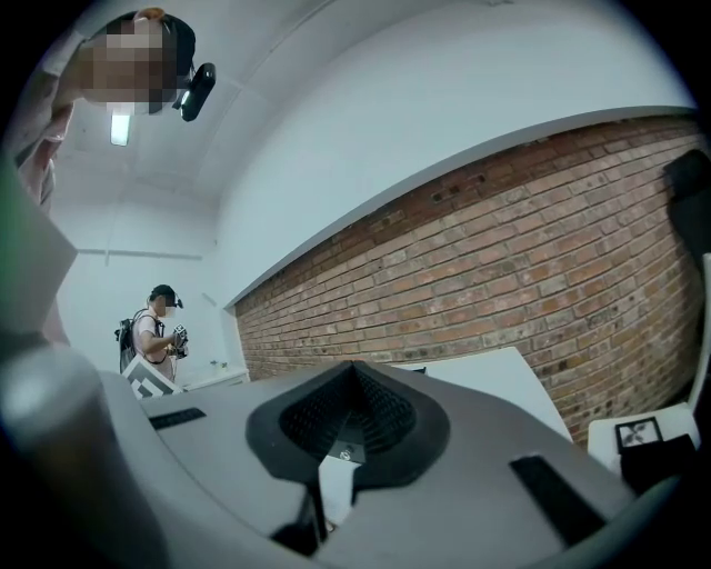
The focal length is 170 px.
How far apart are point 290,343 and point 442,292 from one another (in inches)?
40.95

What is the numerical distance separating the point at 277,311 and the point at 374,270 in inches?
34.80

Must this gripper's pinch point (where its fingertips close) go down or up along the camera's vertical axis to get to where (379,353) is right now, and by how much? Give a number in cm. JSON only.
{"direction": "down", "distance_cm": 28.2}

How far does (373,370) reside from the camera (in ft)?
0.304

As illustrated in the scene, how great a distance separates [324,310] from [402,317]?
0.447m

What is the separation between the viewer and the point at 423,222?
2.074ft

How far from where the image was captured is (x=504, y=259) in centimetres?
46.6

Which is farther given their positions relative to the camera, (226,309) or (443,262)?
(226,309)

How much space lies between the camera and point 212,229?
6.349 ft

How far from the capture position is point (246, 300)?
1594mm

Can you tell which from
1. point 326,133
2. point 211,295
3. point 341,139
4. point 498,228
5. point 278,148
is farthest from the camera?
point 211,295

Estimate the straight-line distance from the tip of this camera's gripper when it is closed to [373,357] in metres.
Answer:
0.714

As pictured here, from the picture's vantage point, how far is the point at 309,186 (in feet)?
2.675

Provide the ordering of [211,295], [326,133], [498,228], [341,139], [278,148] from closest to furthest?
[498,228] → [341,139] → [326,133] → [278,148] → [211,295]

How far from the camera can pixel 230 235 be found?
1.556 meters

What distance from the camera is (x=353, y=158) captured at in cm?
65.6

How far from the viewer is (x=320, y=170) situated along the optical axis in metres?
0.772

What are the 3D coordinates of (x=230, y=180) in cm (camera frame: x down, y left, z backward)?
(-140.8, 176.7, -181.5)

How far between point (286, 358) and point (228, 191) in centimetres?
229.0

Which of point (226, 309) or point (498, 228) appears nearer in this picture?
point (498, 228)

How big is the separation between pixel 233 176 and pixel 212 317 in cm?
184.8

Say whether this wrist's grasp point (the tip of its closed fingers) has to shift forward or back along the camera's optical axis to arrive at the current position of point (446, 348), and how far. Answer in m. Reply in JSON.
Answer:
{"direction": "forward", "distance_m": 0.465}

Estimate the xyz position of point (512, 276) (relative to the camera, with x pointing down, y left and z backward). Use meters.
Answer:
(-0.016, -0.530, -0.450)

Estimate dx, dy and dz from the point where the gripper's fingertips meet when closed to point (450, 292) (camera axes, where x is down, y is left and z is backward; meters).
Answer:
(-0.009, -0.354, -0.467)

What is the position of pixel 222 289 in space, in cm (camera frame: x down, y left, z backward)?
(10.1, 159.7, -169.2)

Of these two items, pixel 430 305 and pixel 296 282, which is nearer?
pixel 430 305

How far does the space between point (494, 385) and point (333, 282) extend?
2.585ft
